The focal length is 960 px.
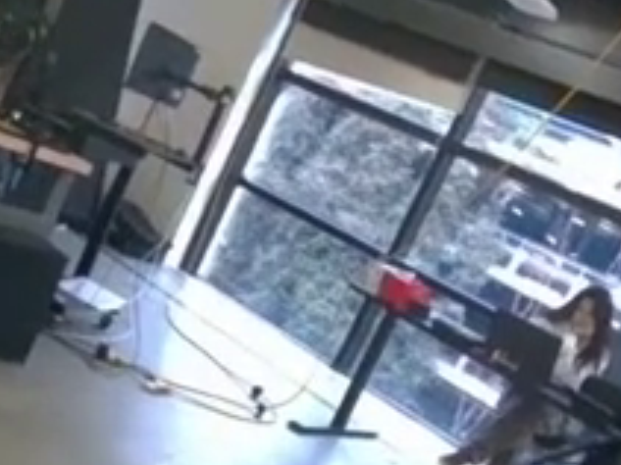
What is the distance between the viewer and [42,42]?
3734 mm

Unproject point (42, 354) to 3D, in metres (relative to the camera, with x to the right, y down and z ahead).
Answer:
(-1.156, 0.530, 4.068)

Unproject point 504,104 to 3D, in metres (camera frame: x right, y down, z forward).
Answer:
(0.994, -0.643, 5.020)

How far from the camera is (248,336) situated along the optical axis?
17.544 ft

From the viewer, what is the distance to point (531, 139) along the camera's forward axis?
16.045 feet

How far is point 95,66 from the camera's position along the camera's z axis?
3943 millimetres

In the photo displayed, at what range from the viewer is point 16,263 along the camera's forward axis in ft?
11.820

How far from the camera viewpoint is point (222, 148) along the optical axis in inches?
218.87

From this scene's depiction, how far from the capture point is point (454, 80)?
5.189 meters

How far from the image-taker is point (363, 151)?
5355mm

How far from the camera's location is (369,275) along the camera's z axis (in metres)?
5.121

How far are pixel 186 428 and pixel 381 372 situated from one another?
4.440 feet

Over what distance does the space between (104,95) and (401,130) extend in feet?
6.073

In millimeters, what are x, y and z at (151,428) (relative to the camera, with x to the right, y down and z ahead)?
(-642, 791, 3781)

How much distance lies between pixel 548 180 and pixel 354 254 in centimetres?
109.8

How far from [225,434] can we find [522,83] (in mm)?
2363

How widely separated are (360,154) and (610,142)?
1.349 meters
